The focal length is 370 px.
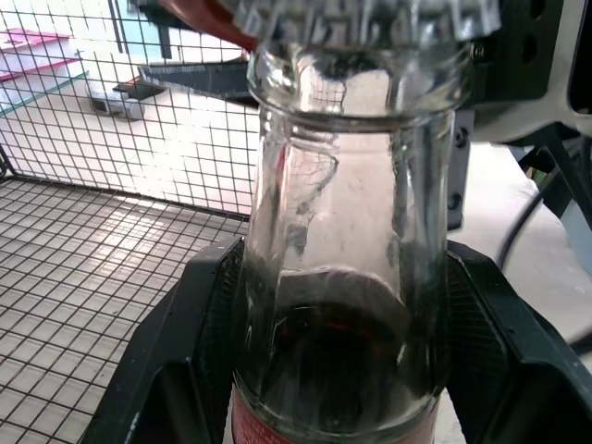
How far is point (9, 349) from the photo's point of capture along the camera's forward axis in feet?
0.68

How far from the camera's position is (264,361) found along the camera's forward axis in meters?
0.07

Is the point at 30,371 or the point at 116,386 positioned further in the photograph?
the point at 30,371

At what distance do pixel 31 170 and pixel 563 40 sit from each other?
0.42 m

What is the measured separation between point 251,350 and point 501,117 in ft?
0.34

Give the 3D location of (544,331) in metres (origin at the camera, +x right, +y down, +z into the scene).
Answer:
(0.042, 0.018, 0.061)

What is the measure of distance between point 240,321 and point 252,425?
0.073 ft

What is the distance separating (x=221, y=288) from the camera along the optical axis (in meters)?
0.07

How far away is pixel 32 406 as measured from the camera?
0.601 ft

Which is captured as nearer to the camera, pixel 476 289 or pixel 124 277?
pixel 476 289

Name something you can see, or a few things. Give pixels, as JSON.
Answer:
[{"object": "glass bottle", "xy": [338, 278]}]

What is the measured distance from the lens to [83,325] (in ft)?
0.73

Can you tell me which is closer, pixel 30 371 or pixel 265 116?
pixel 265 116

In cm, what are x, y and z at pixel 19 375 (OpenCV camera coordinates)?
(-15.0, 8.3, 19.6)

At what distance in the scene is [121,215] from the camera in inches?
12.39

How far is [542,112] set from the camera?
0.11 m

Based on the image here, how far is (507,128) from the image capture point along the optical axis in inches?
4.61
